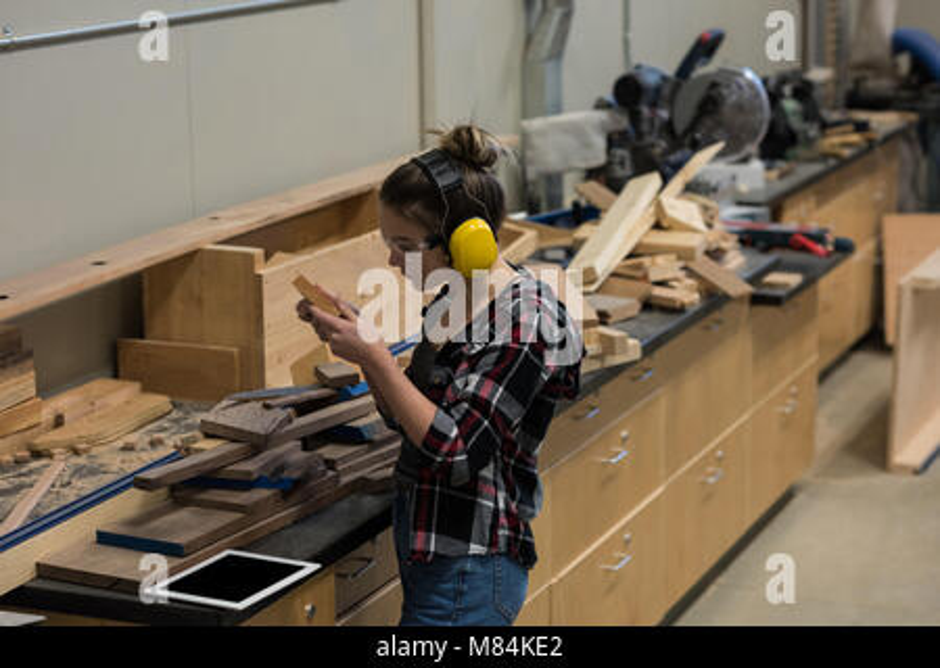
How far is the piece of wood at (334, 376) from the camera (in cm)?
283.2
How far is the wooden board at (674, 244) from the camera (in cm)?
418.0
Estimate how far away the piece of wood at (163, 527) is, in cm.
241.4
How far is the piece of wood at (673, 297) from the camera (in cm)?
391.8
